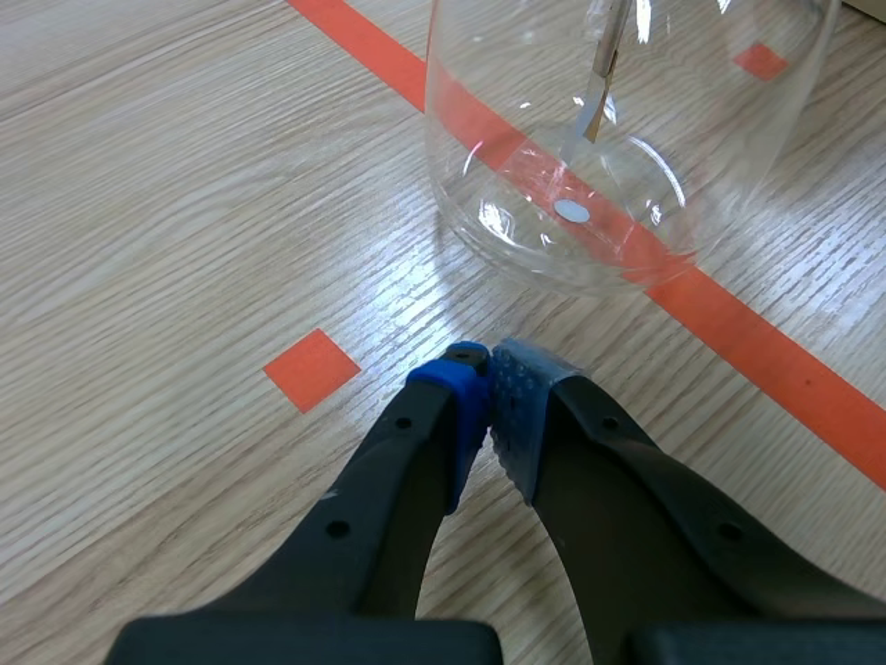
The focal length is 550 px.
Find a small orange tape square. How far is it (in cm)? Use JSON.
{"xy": [314, 367], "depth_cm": 15.4}
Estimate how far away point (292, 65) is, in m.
0.222
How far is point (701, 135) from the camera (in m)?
0.198
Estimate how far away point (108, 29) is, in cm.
23.7
